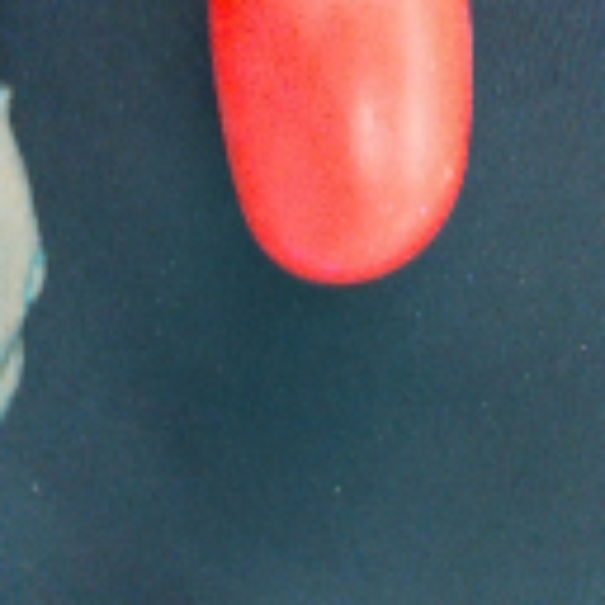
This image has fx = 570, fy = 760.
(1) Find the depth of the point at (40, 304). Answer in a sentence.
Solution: The range from the camera to the point at (40, 304) is 6 inches.
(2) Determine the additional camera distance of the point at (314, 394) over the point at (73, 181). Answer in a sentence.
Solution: Seen from the camera, the point at (314, 394) lies further off than the point at (73, 181) by about 1 inch.
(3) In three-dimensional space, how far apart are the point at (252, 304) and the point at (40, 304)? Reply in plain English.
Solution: Straight-line distance, the point at (252, 304) to the point at (40, 304): 2 inches.
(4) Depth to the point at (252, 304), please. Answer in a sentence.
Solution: The depth of the point at (252, 304) is 6 inches.
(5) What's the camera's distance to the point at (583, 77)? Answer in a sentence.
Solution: Looking through the camera, the point at (583, 77) is about 5 inches away.
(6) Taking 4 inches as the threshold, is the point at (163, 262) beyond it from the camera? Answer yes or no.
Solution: Yes.
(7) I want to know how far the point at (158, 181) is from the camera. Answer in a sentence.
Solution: Relative to the camera, the point at (158, 181) sits at a depth of 5 inches.
